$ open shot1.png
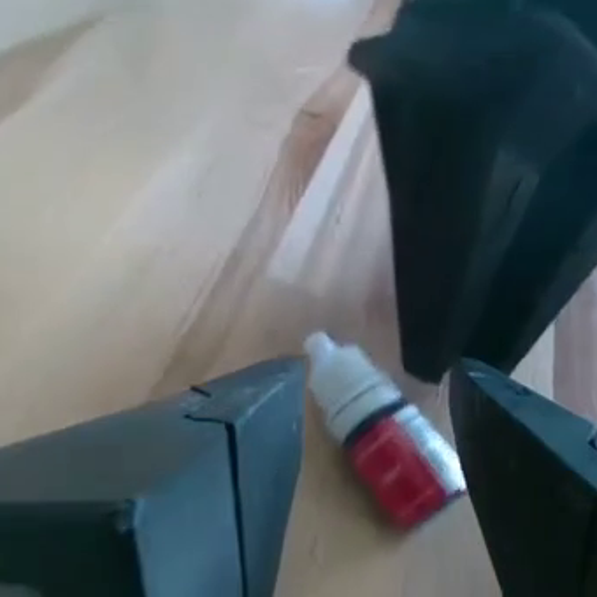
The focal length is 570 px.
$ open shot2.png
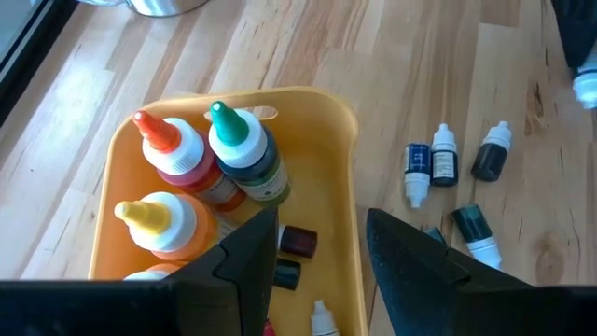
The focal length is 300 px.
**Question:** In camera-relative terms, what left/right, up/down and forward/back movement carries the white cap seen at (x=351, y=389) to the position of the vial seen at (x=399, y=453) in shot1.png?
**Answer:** 0.4 inches to the right; 0.5 inches down; 0.4 inches back

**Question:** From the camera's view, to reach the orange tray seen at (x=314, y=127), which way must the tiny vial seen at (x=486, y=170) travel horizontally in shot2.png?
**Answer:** left

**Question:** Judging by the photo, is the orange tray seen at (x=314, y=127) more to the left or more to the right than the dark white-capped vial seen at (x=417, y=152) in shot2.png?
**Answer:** left

